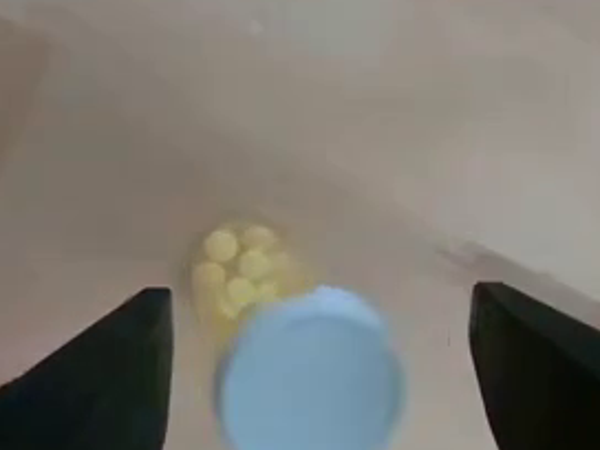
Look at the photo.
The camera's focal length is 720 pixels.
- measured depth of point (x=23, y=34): 14 cm
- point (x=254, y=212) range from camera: 15 cm
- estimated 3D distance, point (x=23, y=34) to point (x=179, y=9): 3 cm
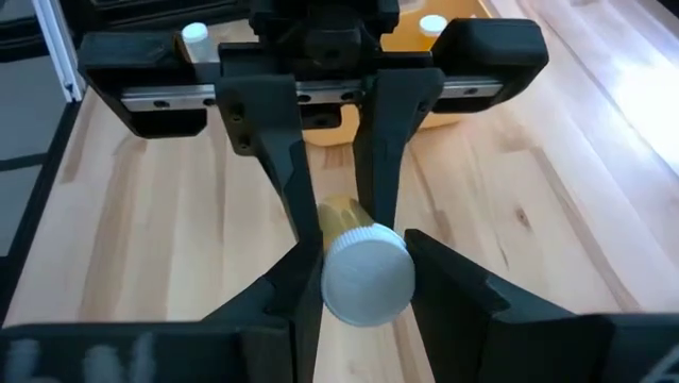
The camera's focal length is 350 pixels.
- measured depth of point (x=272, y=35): 14 cm
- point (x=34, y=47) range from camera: 48 cm
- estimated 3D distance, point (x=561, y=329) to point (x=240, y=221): 29 cm
